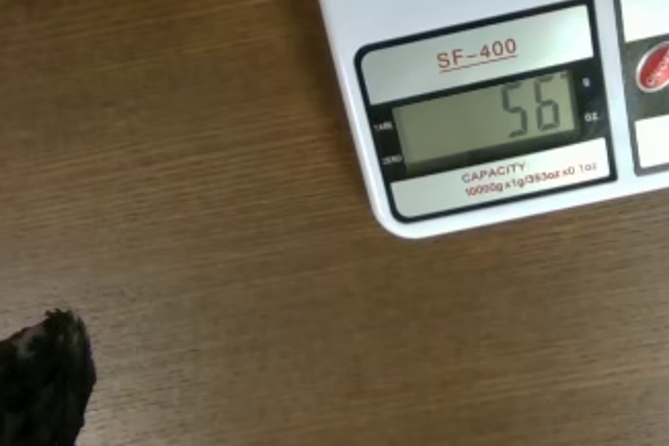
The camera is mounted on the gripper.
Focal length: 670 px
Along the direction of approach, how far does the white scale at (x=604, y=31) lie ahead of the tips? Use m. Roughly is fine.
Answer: Approximately 0.11 m.
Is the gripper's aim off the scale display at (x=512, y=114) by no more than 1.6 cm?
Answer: No.
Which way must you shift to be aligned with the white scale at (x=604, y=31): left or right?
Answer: Right.
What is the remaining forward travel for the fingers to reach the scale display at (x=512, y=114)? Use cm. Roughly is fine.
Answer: Approximately 10 cm.
